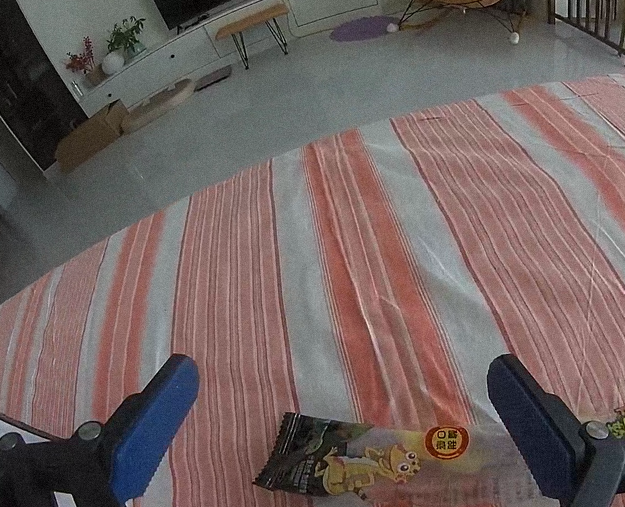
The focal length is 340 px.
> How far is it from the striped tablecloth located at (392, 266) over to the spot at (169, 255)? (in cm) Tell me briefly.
approx 17.4 cm
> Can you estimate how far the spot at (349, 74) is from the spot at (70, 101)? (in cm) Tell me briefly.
My estimate is 219.6 cm.
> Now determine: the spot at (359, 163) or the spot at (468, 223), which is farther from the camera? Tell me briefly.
It's the spot at (359, 163).
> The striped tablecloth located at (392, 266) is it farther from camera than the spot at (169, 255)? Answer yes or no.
No
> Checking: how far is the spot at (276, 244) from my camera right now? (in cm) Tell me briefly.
I'd say 22.4 cm.
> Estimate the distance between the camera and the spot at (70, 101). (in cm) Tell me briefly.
I'd estimate 200.7 cm.
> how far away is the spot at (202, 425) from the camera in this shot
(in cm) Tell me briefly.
Around 16.4 cm.
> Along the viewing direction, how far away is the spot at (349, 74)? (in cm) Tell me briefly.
That's 147.1 cm.
